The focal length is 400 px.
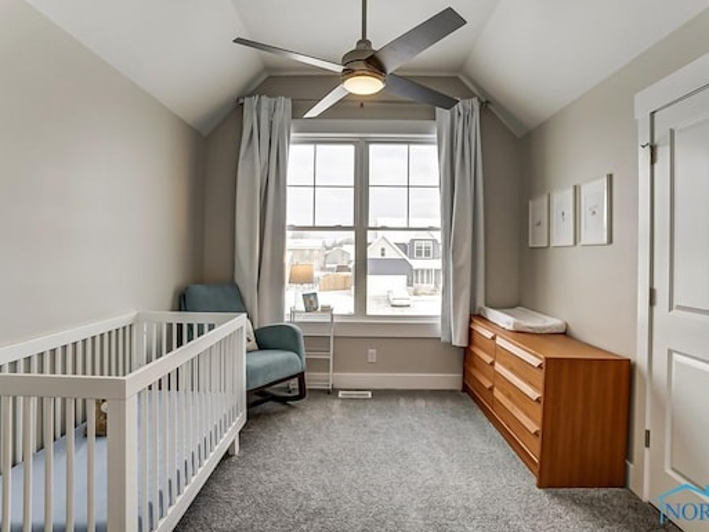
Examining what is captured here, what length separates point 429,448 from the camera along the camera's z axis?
2550 millimetres

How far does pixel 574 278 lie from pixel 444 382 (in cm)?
149

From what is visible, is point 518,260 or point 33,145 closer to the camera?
point 33,145

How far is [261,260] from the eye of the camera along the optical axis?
348cm

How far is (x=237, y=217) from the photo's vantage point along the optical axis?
3.47 meters

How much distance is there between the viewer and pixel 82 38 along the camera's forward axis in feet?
6.63

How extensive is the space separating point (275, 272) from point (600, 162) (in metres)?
2.52

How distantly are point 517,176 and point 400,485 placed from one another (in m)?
2.70

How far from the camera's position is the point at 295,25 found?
2806mm

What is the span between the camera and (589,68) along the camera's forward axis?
7.68ft

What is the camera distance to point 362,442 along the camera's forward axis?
2612 millimetres

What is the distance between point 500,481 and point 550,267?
1569 mm

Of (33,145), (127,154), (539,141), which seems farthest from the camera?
(539,141)

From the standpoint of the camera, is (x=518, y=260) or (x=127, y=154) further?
(x=518, y=260)

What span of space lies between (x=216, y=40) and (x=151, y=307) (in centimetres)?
188

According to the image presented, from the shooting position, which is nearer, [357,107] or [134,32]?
[134,32]

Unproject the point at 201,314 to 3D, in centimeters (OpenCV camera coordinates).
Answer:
(-99, 31, 265)

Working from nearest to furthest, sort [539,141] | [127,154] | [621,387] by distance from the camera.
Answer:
1. [621,387]
2. [127,154]
3. [539,141]

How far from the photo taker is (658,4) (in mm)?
1762

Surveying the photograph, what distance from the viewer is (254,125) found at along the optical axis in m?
3.45

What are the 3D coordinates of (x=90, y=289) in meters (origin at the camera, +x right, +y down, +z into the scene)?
(-1.41, 0.12, 2.19)

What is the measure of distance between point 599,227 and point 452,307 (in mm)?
1367

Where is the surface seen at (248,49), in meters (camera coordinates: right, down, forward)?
(-0.81, -1.65, 3.05)
